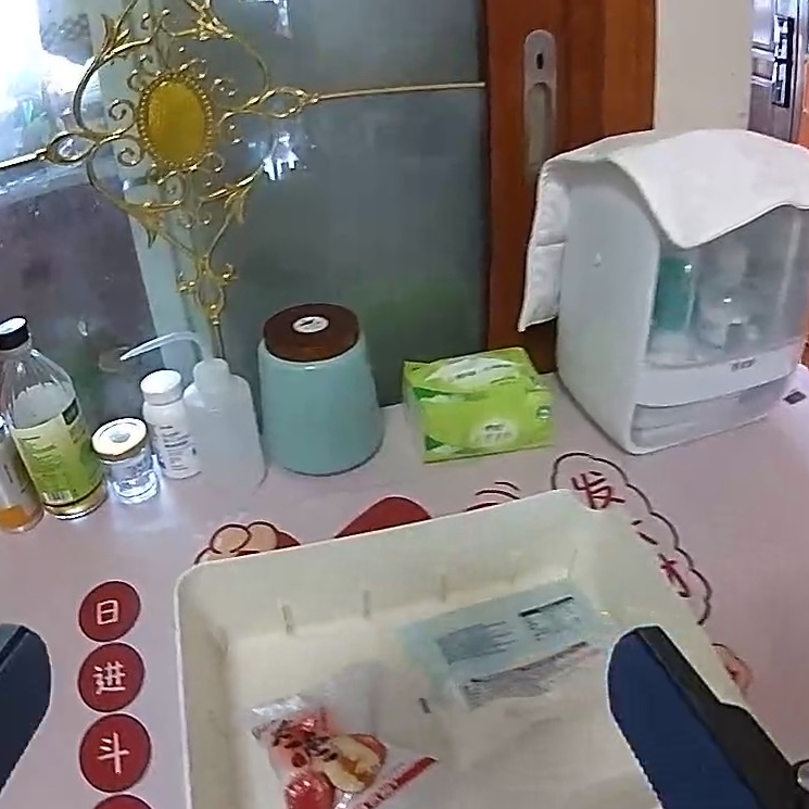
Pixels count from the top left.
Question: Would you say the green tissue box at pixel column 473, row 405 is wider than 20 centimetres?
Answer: No.

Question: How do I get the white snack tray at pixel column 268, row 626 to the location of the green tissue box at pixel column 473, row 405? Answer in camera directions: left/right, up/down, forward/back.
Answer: 18 centimetres to the right, 17 centimetres up, 12 centimetres forward.

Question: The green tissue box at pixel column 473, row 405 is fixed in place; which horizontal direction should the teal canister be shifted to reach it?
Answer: Right.

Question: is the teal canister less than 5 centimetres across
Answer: No.

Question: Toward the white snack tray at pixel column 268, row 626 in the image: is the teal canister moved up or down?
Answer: Down.

